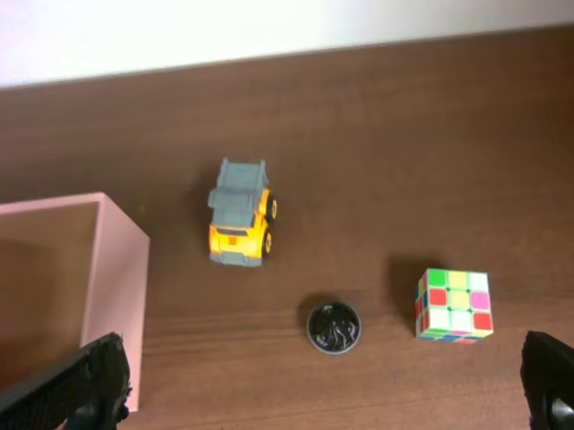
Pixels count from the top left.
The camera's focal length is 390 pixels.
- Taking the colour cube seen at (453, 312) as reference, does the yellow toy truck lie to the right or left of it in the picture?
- Left.
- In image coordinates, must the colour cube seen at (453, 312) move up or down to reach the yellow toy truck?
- Up.
